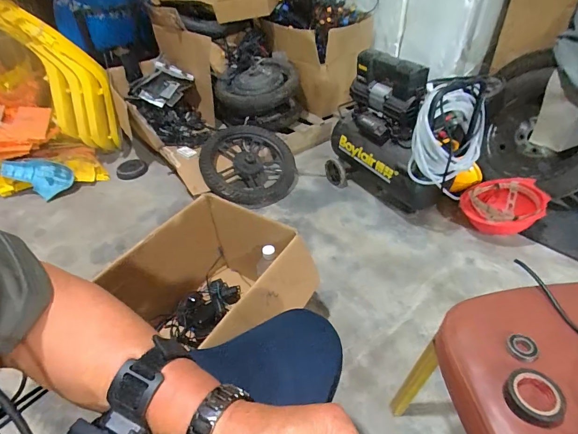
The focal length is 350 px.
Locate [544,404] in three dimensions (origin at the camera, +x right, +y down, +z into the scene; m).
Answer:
(0.280, 0.206, 0.383)

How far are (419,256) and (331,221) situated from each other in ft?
1.15

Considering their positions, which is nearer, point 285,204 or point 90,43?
point 285,204

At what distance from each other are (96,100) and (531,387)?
1684 millimetres

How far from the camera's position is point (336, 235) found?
4.358 feet

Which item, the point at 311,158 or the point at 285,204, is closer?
the point at 285,204

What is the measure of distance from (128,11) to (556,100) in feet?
5.90

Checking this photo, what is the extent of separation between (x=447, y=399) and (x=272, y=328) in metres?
0.57

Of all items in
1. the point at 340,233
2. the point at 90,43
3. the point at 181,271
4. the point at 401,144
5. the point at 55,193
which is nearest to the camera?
the point at 181,271

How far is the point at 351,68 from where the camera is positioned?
160.7cm

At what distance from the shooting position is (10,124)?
1445mm

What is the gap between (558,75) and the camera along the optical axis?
3.651ft

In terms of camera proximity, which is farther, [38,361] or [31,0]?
[31,0]

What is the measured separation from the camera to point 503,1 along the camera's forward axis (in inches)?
51.97

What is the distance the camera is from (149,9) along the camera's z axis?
5.210 feet

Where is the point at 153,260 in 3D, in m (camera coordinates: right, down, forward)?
(-0.390, 0.124, 1.002)

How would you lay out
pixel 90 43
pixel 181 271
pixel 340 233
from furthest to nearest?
pixel 90 43 > pixel 340 233 > pixel 181 271

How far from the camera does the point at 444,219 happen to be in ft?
4.25

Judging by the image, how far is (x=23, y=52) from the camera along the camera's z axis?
136.9cm

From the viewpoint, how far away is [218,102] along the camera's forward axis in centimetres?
157.9

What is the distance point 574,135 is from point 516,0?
1.916 feet

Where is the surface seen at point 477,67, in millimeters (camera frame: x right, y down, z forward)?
(764, -607, 1415)

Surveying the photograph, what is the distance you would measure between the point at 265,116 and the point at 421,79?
755 mm
